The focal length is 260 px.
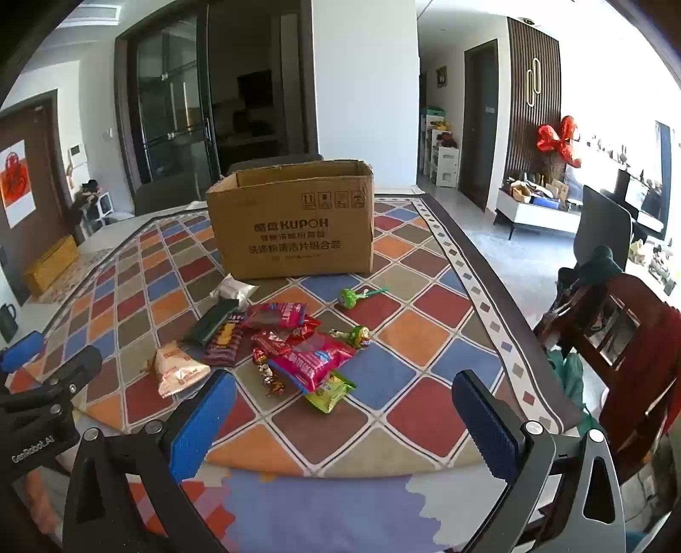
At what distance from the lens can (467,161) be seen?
2957mm

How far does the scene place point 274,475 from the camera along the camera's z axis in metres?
0.17

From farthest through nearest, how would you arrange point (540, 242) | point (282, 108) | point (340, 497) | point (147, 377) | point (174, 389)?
point (540, 242) > point (282, 108) > point (147, 377) > point (174, 389) > point (340, 497)

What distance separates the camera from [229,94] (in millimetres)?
2617

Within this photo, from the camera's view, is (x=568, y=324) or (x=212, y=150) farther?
(x=212, y=150)

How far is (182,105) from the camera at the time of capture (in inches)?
47.50

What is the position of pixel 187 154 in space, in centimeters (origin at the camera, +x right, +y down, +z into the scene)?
(-113.3, -99.9, 144.9)

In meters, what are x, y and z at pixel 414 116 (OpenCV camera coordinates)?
(0.409, -1.029, 1.236)

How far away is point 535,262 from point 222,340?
2313 mm

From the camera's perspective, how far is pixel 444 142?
9.940ft

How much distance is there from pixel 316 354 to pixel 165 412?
0.598ft

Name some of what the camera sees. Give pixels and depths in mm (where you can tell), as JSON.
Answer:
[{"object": "yellow-green packet", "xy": [327, 393], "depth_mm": 227}, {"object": "wooden chair", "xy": [616, 335]}]

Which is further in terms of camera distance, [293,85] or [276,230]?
[293,85]

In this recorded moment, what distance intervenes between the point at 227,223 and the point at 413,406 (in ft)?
1.05

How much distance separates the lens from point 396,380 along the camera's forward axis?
25.0 cm

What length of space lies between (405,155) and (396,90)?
0.41 metres

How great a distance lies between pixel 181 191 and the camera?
89.2 centimetres

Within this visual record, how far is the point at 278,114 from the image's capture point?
1441 millimetres
